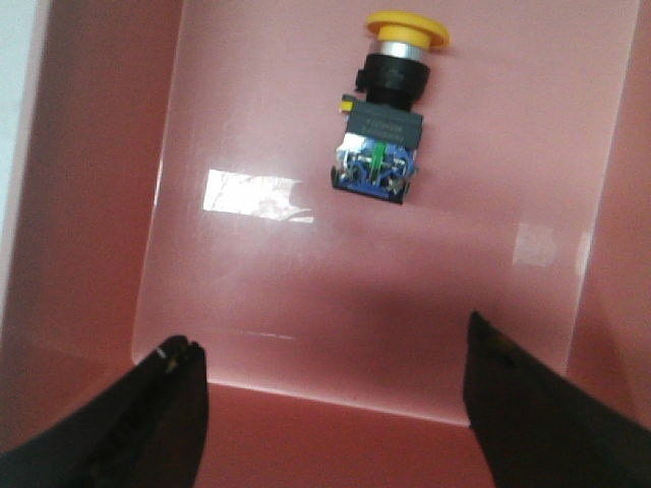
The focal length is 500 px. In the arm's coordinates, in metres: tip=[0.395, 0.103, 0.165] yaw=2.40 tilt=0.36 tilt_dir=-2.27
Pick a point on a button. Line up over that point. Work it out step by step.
Button: at (388, 112)
Where the gripper would land: (337, 295)
Offset right in the image ~ 0.025 m
Offset up in the image ~ 0.082 m
Image right, in the arm's axes = (cos(yaw), sin(yaw)) = (cos(2.40), sin(2.40)) = (-0.737, 0.675)
Image up, in the arm's axes = (-sin(yaw), cos(yaw)) = (-0.675, -0.737)
Move = offset right * image right + offset up * image up = 0.025 * (-0.737, 0.675) + 0.082 * (-0.675, -0.737) = (-0.074, -0.044) m
Target = tip + move = (0.395, 0.103) + (-0.074, -0.044) = (0.321, 0.059) m
Distance to move = sqrt((-0.074)**2 + (-0.044)**2) = 0.086 m
Lined up before the move (within 0.02 m)? 0.086 >= 0.02, so no
